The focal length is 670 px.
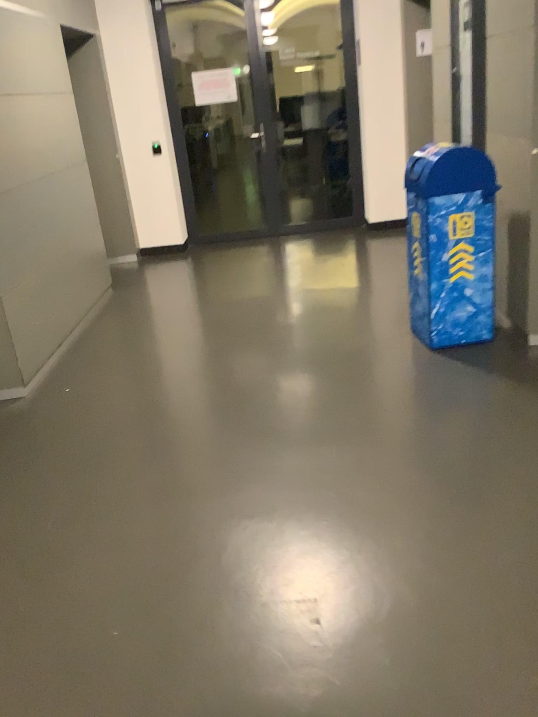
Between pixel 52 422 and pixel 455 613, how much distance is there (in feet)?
7.40

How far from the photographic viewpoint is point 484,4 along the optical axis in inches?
145

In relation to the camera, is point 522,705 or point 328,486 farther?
point 328,486

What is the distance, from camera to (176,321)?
183 inches

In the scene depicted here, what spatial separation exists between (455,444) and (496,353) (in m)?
1.01

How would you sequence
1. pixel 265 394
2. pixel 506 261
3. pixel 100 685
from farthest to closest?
pixel 506 261 > pixel 265 394 > pixel 100 685

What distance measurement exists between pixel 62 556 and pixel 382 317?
2.53 metres

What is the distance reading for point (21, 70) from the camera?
13.2 feet

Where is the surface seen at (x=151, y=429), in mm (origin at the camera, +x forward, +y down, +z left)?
(3208, 335, 560)

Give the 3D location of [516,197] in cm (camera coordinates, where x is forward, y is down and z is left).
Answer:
(343, -83, -127)

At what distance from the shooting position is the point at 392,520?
2.34 meters

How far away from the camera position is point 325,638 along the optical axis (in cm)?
190

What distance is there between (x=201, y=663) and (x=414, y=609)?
24.3 inches

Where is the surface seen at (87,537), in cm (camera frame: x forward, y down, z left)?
(247, 65, 66)

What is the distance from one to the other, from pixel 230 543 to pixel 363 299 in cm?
261

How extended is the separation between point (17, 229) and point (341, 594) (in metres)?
2.80

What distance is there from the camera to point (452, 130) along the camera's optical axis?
15.3 feet

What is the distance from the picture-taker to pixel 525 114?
3216mm

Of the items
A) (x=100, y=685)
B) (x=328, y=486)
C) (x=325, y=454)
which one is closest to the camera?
(x=100, y=685)

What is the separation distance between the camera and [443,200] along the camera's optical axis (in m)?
3.40

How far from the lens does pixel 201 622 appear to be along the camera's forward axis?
2.01 meters

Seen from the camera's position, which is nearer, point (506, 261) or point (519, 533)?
point (519, 533)

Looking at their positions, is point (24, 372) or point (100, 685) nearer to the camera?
point (100, 685)
